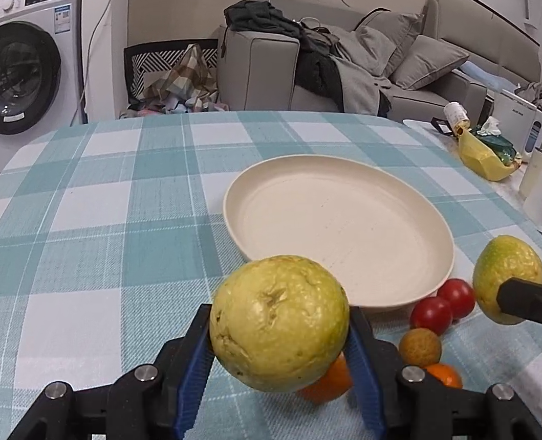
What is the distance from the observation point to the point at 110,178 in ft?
1.17

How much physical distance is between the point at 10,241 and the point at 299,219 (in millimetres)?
313

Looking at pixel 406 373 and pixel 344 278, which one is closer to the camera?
pixel 406 373

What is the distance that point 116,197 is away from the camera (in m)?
0.33

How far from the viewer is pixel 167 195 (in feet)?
1.11

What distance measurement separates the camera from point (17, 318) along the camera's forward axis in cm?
18.4

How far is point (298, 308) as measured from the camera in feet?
0.32

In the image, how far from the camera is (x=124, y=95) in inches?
65.21

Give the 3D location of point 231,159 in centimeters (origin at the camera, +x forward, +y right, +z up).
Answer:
(42.1, -5.4, 8.3)

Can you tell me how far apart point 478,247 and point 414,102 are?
1.43 metres

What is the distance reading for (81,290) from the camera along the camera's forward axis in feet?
0.72

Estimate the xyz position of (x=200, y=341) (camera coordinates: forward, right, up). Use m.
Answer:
(0.093, -0.023, -0.038)

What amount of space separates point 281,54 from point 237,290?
1.28 m

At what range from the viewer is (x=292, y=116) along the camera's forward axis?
586 mm

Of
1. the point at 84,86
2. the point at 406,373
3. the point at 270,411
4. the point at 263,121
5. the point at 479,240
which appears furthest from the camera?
the point at 84,86

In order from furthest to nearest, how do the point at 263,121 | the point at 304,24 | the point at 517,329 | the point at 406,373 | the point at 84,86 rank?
1. the point at 304,24
2. the point at 84,86
3. the point at 263,121
4. the point at 517,329
5. the point at 406,373

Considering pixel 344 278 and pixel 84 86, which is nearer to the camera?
pixel 344 278

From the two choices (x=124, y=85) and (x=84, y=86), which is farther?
(x=124, y=85)

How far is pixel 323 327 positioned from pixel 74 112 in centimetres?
162.0

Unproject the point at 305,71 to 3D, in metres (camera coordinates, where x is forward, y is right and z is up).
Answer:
(1.268, 0.147, 0.655)

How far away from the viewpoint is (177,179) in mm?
367

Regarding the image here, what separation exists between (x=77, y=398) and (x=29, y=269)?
23.5cm

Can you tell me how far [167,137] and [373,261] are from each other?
357mm
